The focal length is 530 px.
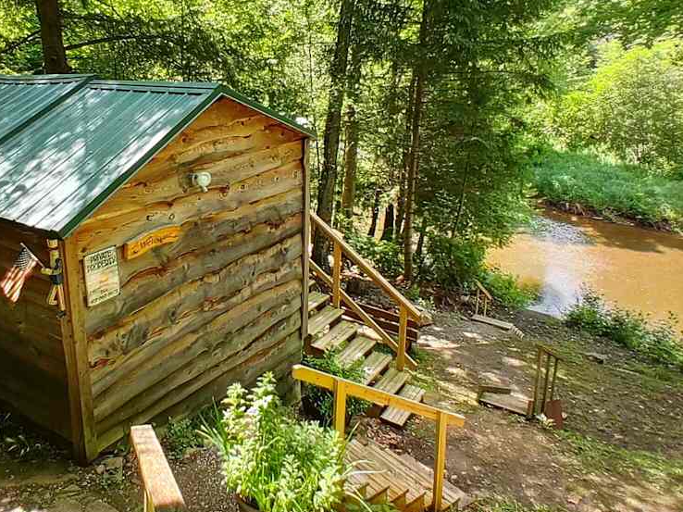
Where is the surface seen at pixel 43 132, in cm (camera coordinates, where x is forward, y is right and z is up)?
(498, -311, 129)

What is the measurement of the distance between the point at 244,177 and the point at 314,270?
12.9ft

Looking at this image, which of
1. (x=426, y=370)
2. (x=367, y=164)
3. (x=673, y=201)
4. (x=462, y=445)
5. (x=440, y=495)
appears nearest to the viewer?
(x=440, y=495)

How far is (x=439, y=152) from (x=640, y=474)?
797 centimetres

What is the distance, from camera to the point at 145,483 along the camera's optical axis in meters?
2.30

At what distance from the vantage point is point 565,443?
8408 mm

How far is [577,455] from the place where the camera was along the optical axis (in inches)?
320

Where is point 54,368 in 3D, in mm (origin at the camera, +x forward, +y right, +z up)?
(4538, -2629, -1022)

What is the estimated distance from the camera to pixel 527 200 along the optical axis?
1967 cm

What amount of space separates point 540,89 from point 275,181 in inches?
311

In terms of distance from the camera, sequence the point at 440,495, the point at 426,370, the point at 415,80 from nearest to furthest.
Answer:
1. the point at 440,495
2. the point at 426,370
3. the point at 415,80

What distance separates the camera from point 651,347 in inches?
545

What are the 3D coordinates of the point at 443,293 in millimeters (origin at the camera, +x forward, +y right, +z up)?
(15292, 2577, -910)

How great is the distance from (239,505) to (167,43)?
7.64 meters

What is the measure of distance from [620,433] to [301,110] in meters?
7.75

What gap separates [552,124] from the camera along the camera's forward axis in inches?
1323

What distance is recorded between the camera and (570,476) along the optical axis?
7486 millimetres

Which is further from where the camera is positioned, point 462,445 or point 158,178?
point 462,445

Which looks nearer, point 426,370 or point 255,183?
point 255,183

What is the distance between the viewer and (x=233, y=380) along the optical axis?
255 inches

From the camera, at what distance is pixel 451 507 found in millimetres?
5946

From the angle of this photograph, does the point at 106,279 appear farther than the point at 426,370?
No

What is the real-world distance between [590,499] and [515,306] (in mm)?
9466
